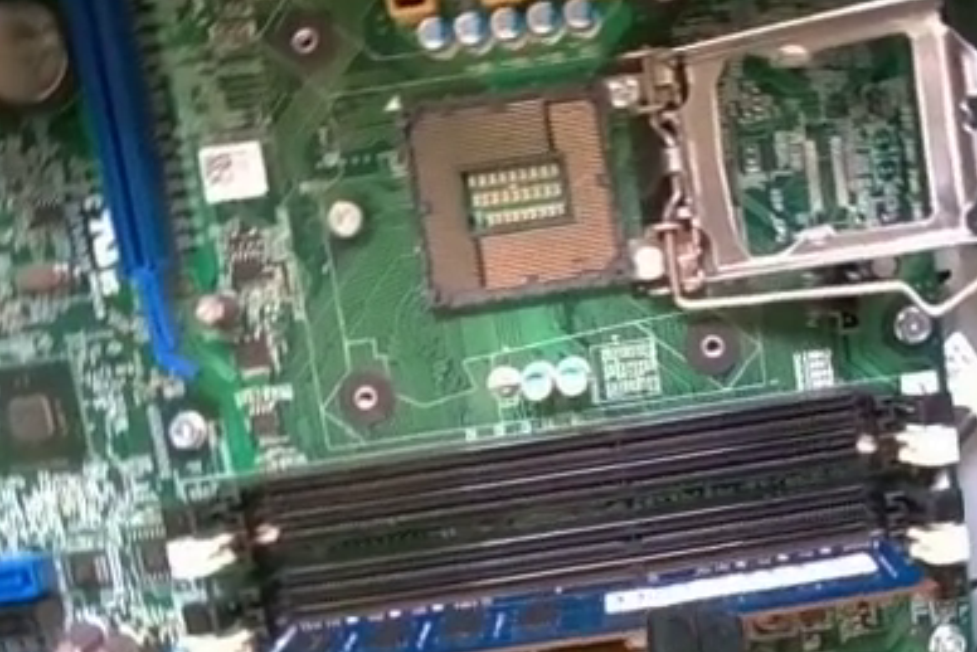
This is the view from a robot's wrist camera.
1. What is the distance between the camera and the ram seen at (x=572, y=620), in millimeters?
Around 192 millimeters
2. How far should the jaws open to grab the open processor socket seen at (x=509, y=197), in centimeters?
Around 3.9 centimeters
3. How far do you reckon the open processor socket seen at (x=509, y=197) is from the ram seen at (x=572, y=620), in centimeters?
Around 8.7 centimeters
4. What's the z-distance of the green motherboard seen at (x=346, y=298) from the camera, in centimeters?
Around 21.1 centimeters
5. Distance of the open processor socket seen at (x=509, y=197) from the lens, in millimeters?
Around 209 millimeters
